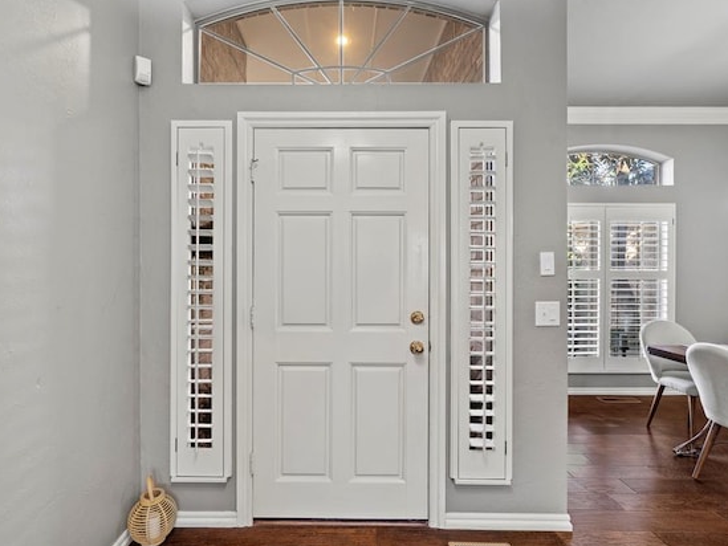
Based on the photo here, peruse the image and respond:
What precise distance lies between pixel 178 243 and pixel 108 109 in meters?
0.66

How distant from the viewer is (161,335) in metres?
2.29

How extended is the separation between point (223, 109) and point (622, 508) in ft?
9.88

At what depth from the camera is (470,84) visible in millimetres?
2347

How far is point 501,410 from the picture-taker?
2.31 metres

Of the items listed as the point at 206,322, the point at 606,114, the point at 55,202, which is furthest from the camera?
the point at 606,114

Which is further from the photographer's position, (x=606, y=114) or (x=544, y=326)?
(x=606, y=114)

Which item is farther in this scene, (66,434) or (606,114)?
(606,114)

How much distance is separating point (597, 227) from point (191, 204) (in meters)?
4.37

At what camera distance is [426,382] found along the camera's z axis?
2.35m

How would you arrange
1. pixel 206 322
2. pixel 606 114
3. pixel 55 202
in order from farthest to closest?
pixel 606 114 → pixel 206 322 → pixel 55 202

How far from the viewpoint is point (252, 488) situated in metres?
2.33

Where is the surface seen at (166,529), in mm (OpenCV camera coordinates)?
(-920, 1193, 2145)

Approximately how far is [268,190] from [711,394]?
2.86 m

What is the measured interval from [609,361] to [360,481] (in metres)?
3.85

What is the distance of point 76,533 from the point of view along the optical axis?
178 centimetres

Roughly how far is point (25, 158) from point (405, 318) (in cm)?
168

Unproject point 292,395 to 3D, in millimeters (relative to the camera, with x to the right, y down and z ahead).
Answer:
(-361, 616, 2345)

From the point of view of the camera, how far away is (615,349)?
5159 millimetres

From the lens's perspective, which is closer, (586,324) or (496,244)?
(496,244)

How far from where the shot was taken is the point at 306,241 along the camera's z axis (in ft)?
7.66

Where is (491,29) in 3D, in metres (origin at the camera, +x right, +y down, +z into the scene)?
(0.65, -1.25, 2.44)

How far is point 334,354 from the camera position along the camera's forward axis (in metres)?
2.35
